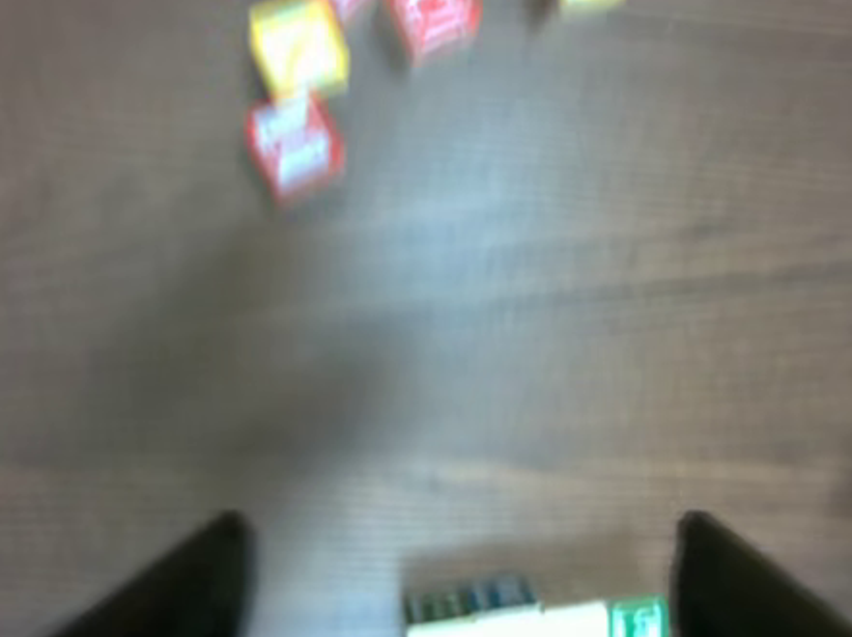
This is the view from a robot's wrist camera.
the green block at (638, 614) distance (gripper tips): 9.2 inches
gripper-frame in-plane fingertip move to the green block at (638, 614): right: 3.4 inches, down: 6.9 inches
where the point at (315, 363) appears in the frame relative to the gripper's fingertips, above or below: above
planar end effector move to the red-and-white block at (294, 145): left: 2.4 inches, up: 1.1 inches
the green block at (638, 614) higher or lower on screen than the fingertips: lower
